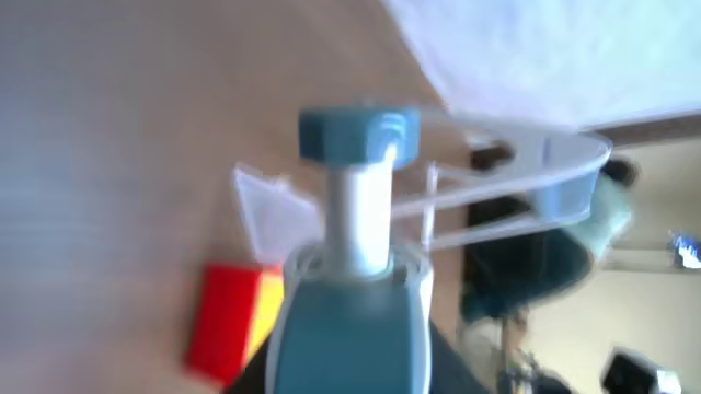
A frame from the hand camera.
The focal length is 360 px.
The estimated depth of the surface at <481, 38> from the camera is 62.7 cm.
The vector from the surface at <418, 66> to the surface at <25, 358> has a length of 70.0 cm.
The distance of the surface at <376, 207> from the surface at <481, 38> is about 67.3 cm.
From where the picture was taken, the surface at <418, 66> is about 70.4 cm away.
The direct distance between the surface at <23, 29> and the surface at <560, 43> works out to 74.8 cm.
